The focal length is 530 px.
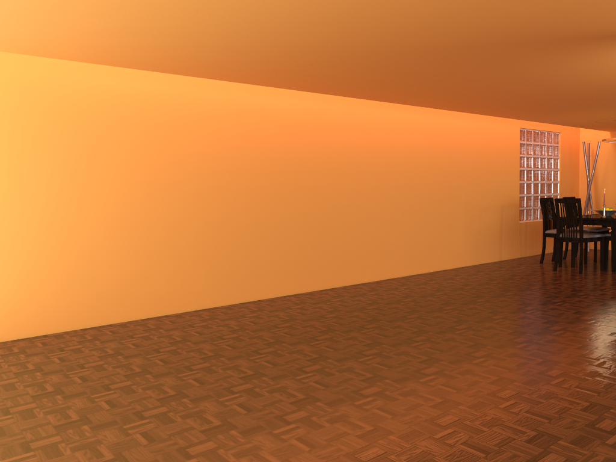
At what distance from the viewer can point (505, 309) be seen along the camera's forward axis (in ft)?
13.2

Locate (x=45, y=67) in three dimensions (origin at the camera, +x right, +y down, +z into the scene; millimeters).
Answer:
(-1708, -1063, 3471)

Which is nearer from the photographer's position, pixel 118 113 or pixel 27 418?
pixel 27 418

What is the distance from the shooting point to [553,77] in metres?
3.93

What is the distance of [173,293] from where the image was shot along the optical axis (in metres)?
4.08

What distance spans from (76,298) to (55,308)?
149 mm

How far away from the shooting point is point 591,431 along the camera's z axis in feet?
6.46

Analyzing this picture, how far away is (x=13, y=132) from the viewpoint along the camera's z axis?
11.1 feet

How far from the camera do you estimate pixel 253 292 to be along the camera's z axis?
179 inches

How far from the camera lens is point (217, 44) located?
2.90 metres

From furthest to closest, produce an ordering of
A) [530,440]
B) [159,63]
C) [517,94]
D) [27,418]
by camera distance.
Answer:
[517,94]
[159,63]
[27,418]
[530,440]

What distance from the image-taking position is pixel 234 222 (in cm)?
440

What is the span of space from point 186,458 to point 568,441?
134 centimetres

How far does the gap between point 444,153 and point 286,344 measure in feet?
12.0

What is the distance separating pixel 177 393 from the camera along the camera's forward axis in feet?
7.96

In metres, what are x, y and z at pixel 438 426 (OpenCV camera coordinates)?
(0.50, 0.74, 2.03)

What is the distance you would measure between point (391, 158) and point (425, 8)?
315 centimetres

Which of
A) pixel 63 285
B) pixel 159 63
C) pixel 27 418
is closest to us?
pixel 27 418

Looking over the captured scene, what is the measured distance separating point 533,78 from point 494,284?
203cm

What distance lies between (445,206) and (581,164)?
328 cm

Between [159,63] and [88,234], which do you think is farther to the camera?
[88,234]

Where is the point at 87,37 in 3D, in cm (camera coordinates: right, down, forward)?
(-113, -99, 272)

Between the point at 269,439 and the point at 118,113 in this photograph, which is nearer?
the point at 269,439
